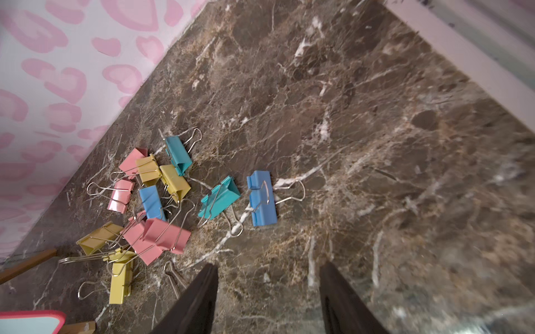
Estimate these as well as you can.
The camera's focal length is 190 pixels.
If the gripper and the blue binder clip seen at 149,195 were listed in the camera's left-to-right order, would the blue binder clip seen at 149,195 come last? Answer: no
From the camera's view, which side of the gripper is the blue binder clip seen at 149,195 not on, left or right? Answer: right
